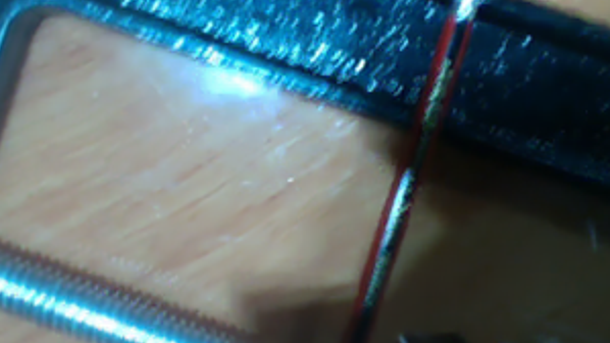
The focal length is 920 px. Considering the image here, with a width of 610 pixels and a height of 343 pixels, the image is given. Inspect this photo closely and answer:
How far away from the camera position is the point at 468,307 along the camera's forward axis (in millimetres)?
284

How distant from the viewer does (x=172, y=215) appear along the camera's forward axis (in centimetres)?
28.0

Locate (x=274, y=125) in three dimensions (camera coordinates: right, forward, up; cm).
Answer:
(-0.9, 27.7, 1.4)

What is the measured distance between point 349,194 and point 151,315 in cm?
6.9

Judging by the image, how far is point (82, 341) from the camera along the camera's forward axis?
0.284 meters

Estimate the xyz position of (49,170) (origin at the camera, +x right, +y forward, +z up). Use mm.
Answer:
(-78, 278, 0)

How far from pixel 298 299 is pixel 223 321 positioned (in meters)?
0.024

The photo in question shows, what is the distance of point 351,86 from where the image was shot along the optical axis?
262 mm

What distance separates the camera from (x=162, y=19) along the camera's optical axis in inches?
10.20

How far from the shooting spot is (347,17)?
0.855 feet

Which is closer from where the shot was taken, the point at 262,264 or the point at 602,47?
the point at 602,47

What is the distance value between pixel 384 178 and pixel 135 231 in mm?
78

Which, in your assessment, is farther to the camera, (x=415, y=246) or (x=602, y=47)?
(x=415, y=246)

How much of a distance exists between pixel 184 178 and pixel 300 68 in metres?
0.051

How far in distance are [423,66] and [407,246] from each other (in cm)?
5.6

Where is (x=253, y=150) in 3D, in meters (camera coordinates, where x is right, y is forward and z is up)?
(-0.015, 0.278, 0.006)

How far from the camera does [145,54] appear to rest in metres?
0.275

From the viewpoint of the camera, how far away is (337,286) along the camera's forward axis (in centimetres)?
28.3

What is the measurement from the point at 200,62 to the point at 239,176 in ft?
0.120

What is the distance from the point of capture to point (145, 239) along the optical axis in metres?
0.281
